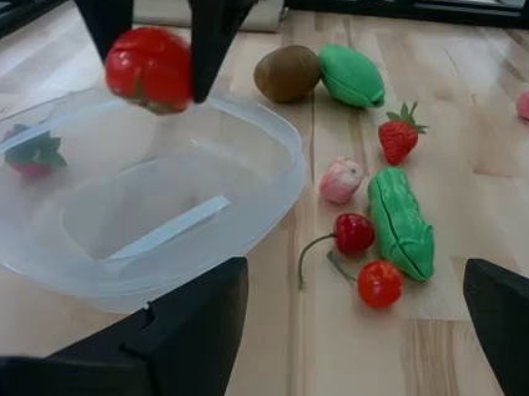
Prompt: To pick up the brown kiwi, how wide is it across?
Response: About 0.061 m.

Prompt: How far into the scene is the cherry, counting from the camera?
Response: About 0.236 m.

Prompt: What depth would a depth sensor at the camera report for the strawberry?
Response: About 0.305 m.

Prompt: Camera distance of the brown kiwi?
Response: About 0.357 m.

